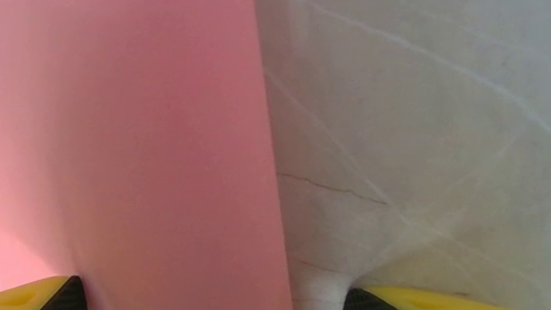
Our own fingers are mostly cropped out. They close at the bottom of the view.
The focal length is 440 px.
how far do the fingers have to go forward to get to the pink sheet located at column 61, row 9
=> 8 mm.
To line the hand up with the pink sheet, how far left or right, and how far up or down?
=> Left: 28 mm and up: 59 mm.
